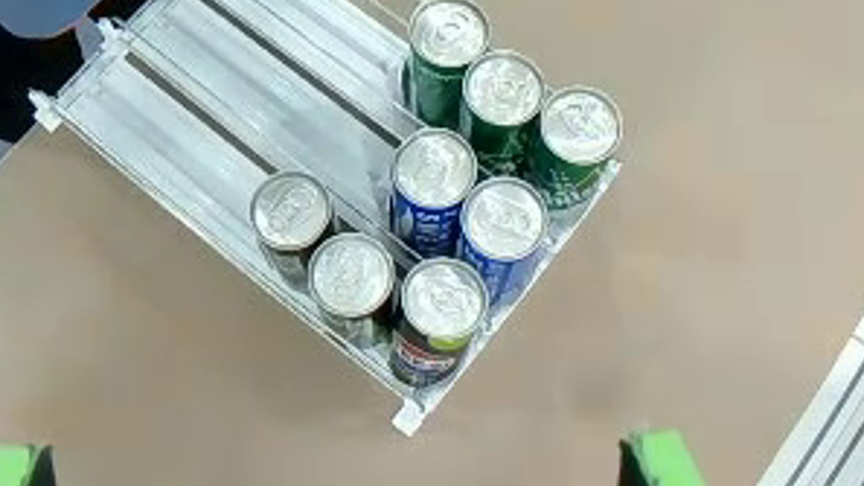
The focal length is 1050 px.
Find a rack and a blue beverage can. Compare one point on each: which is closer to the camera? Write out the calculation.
Rack: pixel (257, 68), depth ≈ 80.8 cm
Blue beverage can: pixel (501, 219), depth ≈ 61.0 cm
Depths: 61.0 < 80.8
Answer: blue beverage can
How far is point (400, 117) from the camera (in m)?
0.787
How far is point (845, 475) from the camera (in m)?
0.794
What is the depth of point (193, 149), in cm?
78.6
